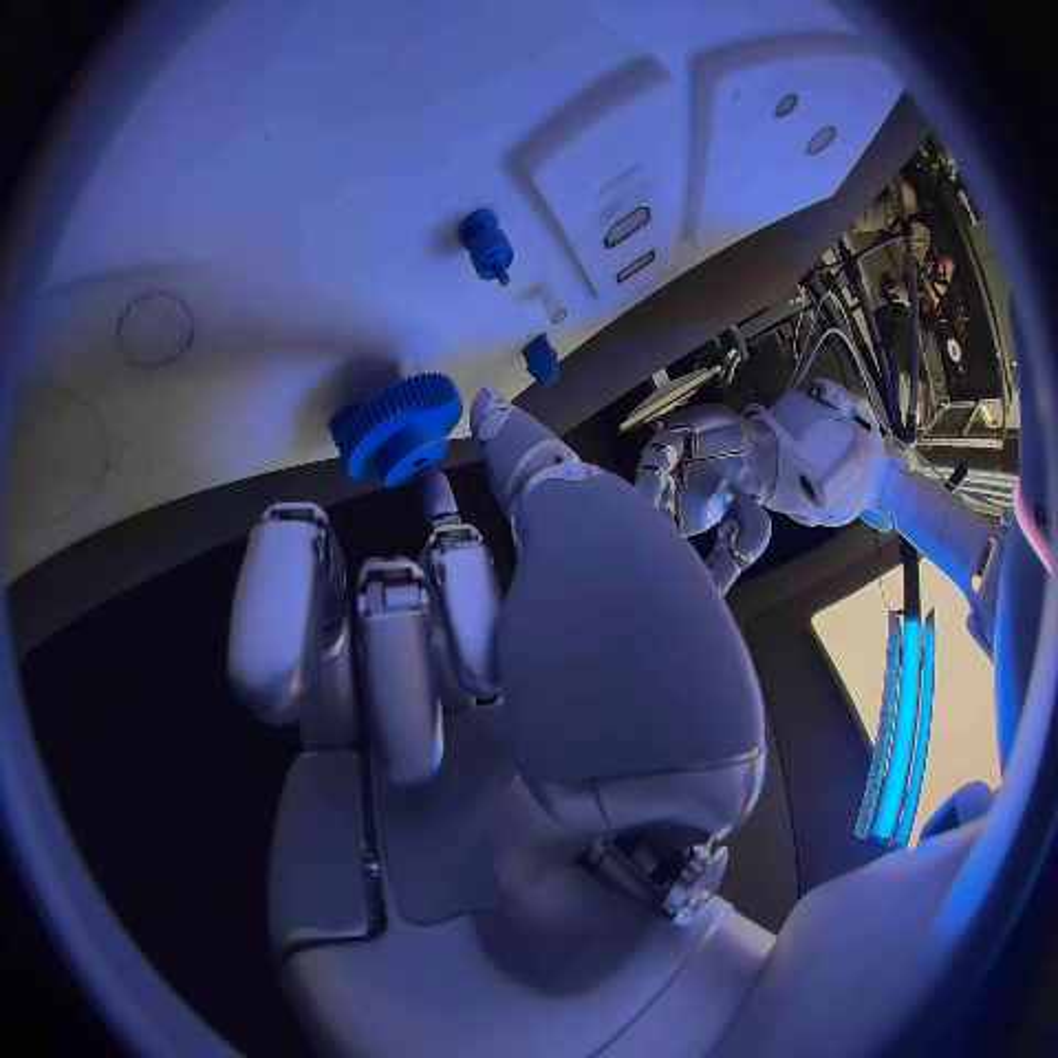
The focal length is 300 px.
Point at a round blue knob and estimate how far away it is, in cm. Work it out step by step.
Location: (402, 430)
Edges: (343, 460), (462, 402)
Size in the image = sqrt((462 - 343)^2 + (460 - 402)^2) = 132 px
Actual size: about 5.3 cm
Depth = focal length * actual size / size in the image = 300 * 5.3 / 132 = 12.0 cm
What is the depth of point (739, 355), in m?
0.972
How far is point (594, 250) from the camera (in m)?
0.105
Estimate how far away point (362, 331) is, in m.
0.092
